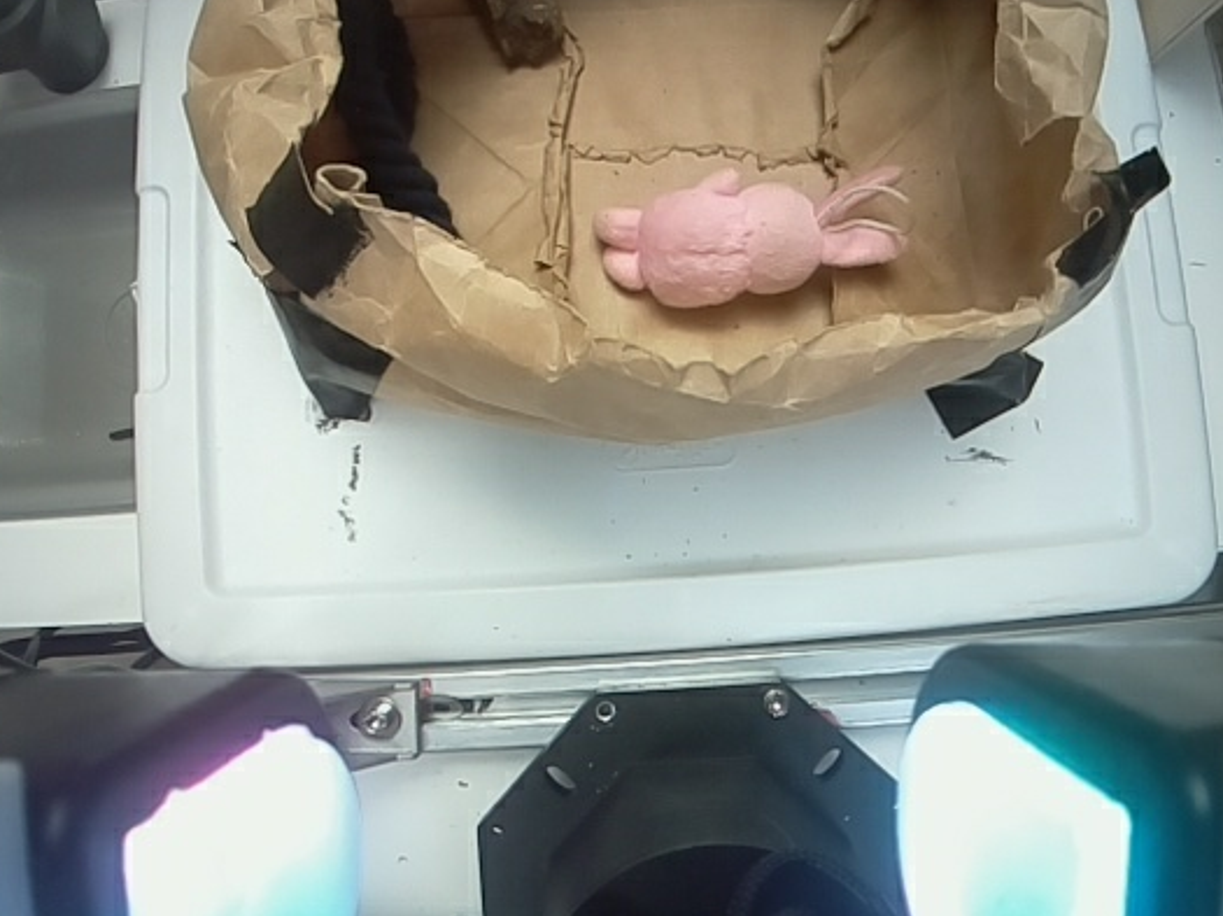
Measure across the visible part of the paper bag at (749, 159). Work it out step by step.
True span ≈ 23.5 cm
Edges: (201, 159), (1112, 159)
Span in the image = 1112 - 201 = 911 px
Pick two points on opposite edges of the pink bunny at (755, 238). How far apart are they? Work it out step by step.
True span ≈ 3.6 cm
Edges: (746, 189), (765, 292)
Span in the image = √((765 - 746)² + (292 - 189)²) = 105 px
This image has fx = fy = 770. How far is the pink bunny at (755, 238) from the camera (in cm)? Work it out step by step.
Distance from the camera = focal length · true span / span in the image = 770 · 3.6 / 105 = 26.4 cm
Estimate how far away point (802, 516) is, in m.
0.290
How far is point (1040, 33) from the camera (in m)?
0.200
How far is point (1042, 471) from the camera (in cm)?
28.8
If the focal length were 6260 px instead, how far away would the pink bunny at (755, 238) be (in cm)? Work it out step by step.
Distance from the camera = focal length · true span / span in the image = 6260 · 3.6 / 105 = 214.6 cm
